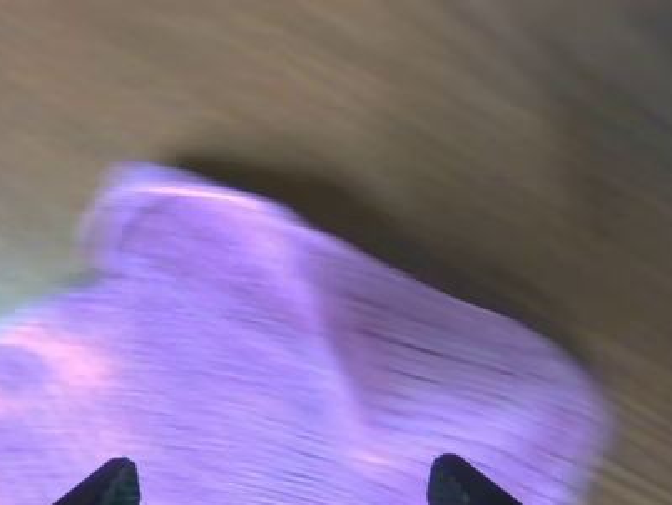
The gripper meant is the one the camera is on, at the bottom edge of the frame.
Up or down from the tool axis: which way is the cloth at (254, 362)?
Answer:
Go down.
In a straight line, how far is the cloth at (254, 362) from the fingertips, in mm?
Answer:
It measures 104 mm.
